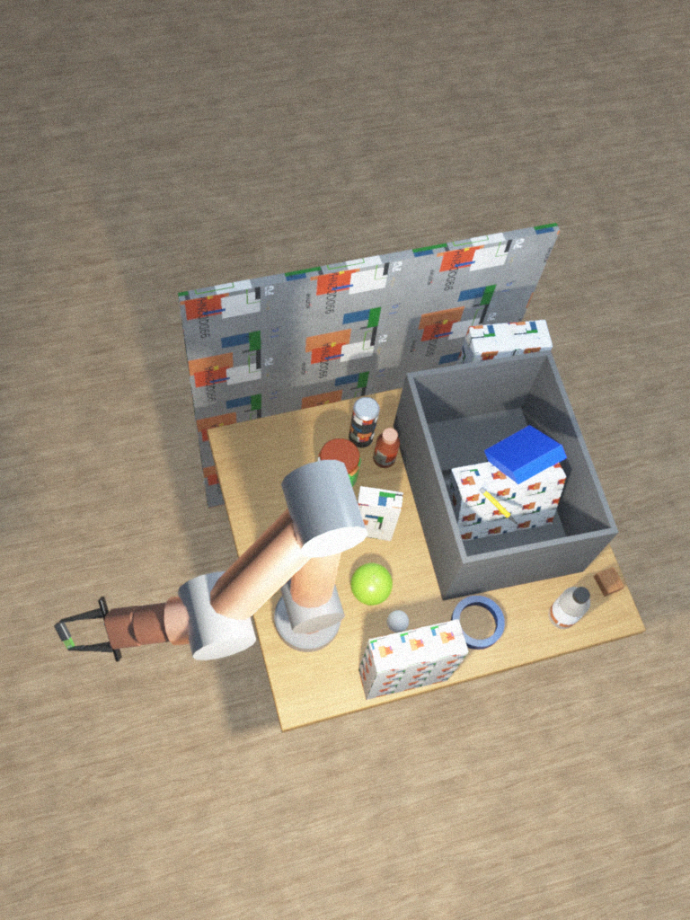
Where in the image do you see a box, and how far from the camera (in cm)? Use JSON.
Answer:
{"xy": [411, 659], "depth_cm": 163.0}

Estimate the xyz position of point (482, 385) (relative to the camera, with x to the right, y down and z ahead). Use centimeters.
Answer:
(28.4, -15.2, 197.2)

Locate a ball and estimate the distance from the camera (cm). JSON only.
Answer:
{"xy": [397, 621], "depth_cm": 183.6}

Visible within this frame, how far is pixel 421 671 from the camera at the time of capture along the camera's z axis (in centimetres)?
169.2

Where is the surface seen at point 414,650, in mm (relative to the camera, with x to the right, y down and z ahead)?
(119, 326, 1636)

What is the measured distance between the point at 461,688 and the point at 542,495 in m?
0.806

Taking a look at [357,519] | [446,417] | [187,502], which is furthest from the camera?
[187,502]

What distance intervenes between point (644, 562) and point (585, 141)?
156.4 cm

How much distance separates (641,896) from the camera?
90.73 inches

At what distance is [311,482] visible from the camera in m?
1.335

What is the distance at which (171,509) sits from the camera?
2.649m

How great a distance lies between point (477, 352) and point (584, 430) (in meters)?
1.053

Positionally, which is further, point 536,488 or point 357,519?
point 536,488

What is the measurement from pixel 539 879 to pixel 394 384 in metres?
1.240

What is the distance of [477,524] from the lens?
190.7cm

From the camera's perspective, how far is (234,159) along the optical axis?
3214 millimetres

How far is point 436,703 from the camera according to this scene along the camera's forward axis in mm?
2469

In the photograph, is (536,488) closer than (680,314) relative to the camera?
Yes

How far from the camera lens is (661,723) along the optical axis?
249.0cm
